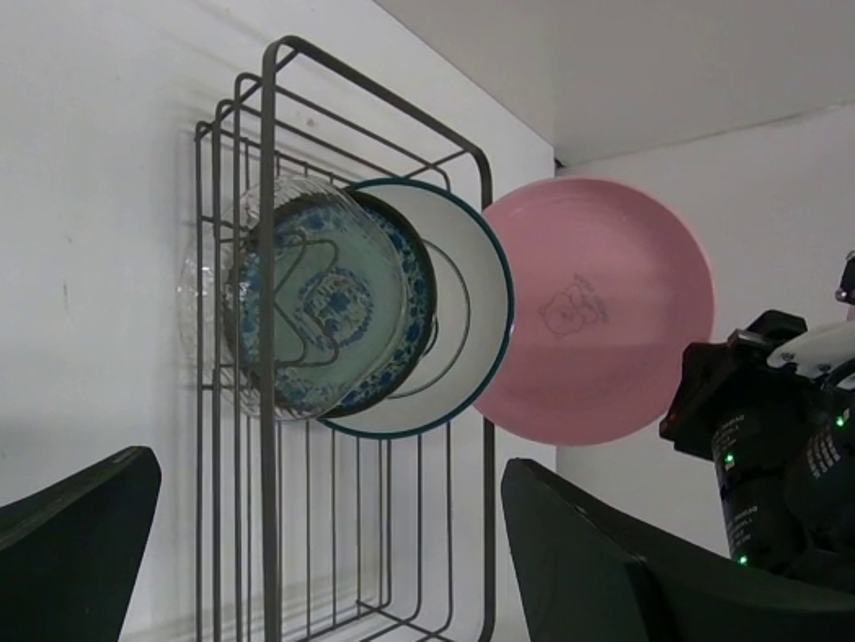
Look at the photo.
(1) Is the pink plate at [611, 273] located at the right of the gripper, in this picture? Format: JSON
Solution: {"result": true}
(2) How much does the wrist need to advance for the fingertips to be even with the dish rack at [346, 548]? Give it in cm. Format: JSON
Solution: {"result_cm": 17}
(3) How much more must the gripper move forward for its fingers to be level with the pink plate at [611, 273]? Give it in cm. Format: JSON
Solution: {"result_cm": 29}
